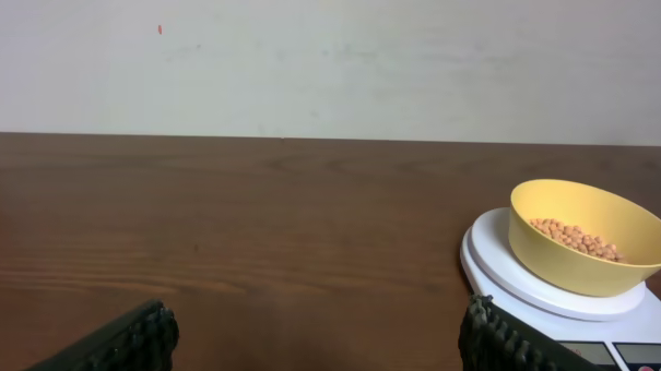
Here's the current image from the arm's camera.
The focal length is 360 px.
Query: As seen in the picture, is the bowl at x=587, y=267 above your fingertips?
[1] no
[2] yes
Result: 2
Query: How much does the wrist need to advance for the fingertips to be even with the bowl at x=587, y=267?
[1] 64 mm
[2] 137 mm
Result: 2
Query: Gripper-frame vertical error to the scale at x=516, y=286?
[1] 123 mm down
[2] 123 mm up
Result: 1
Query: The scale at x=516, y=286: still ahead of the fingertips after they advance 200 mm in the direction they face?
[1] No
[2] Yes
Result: 1
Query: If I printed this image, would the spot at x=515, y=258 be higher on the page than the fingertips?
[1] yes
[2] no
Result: 1
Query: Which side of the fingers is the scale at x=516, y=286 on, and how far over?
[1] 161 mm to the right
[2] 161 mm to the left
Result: 1
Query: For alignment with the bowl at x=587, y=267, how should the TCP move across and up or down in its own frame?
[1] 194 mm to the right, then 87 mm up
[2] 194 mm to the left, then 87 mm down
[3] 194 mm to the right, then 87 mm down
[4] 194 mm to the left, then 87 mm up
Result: 3
